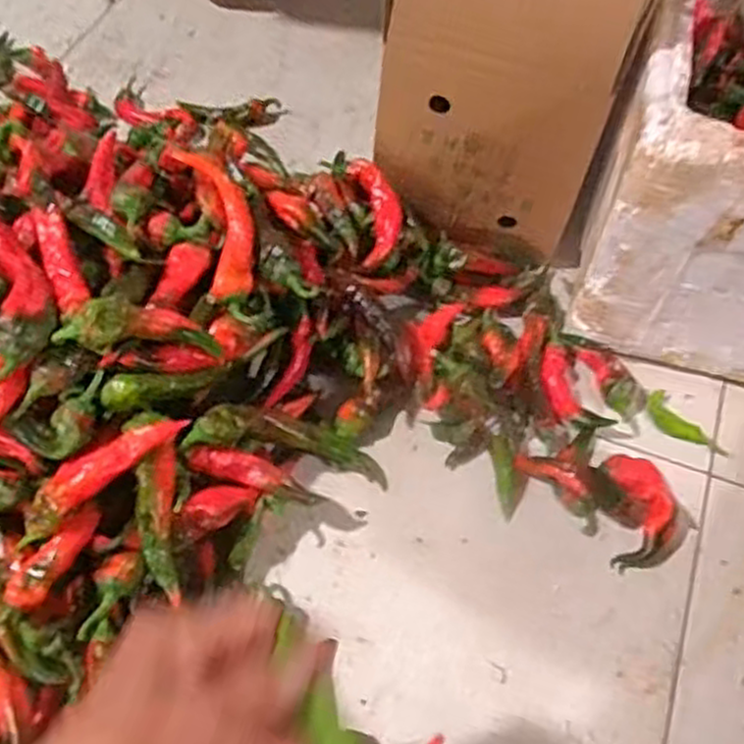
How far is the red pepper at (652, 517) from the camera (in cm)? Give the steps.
Edge pixels: (622, 454), (622, 571)
Real size: about 9.3 cm
Size in pixels = 571 - 454 = 117 px
Focal length: about 780 px
Distance from the camera = focal length * real size / size in pixels = 780 * 9.3 / 117 = 62.0 cm
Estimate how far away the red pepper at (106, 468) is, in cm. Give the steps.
Edge pixels: (20, 544), (184, 419)
Real size: about 13.8 cm
Size in pixels = sqrt((184 - 20)^2 + (544 - 419)^2) = 206 px
Distance from the camera = focal length * real size / size in pixels = 780 * 13.8 / 206 = 52.3 cm
